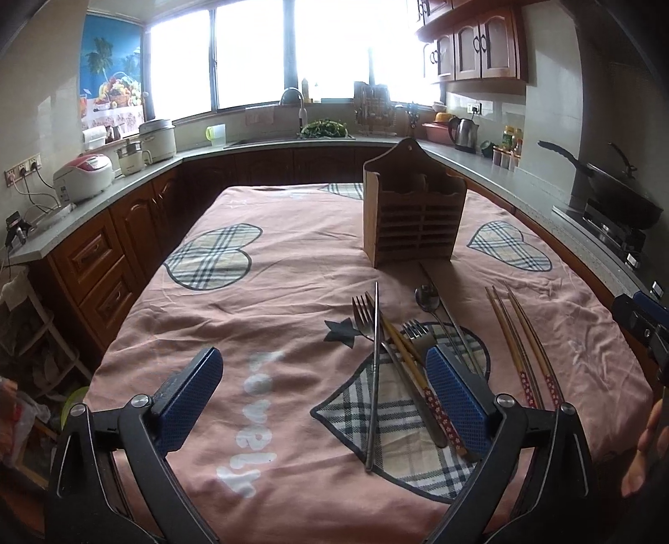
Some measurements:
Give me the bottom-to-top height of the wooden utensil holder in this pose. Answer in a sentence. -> It stands 15.7 centimetres high.
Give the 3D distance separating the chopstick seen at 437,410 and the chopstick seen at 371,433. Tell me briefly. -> Best guess: 6.4 centimetres.
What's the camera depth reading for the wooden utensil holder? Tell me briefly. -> About 33.7 centimetres from the camera.
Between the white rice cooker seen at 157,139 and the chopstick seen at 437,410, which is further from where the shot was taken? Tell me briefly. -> The white rice cooker.
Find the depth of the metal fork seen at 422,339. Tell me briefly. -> Roughly 26.2 centimetres.
